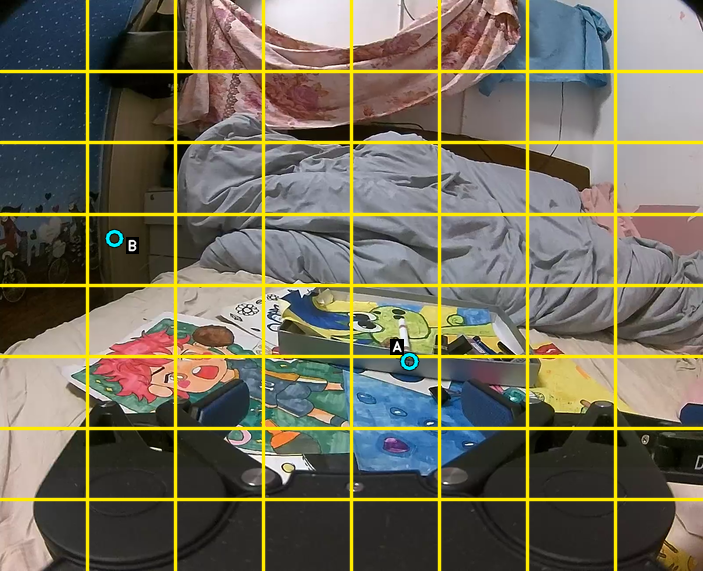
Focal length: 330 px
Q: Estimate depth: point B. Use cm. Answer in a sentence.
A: I'd say 95.8 cm.
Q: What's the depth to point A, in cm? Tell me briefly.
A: Approximately 39.7 cm.
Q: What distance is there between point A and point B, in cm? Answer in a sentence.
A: I'd say 115.0 cm.
